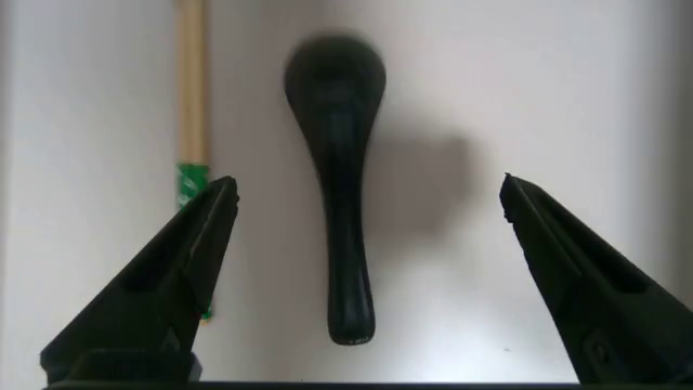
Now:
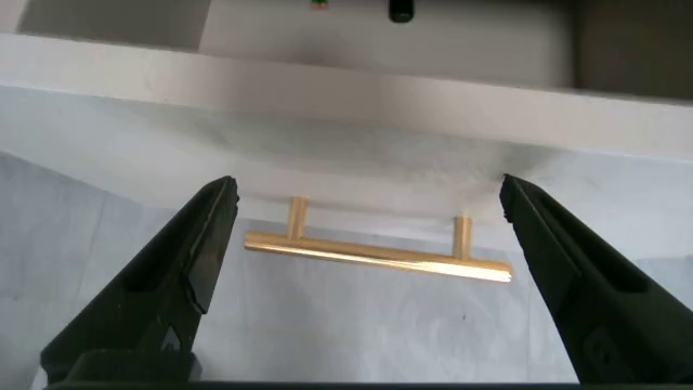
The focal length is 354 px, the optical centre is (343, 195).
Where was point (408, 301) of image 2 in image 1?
hidden
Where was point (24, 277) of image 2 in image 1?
out of view
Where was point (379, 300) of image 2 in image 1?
hidden
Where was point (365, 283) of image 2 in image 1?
hidden
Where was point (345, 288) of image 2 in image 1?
hidden
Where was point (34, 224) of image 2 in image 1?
out of view
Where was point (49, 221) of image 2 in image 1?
out of view
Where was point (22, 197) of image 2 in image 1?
out of view
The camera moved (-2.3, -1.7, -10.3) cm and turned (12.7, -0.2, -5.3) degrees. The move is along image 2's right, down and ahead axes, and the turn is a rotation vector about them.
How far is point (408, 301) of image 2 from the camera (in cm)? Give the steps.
In image 1: hidden, so can't triangulate
Estimated depth ≈ 64.3 cm
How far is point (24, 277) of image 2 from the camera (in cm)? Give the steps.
In image 1: out of view, so can't triangulate
Estimated depth ≈ 69.4 cm
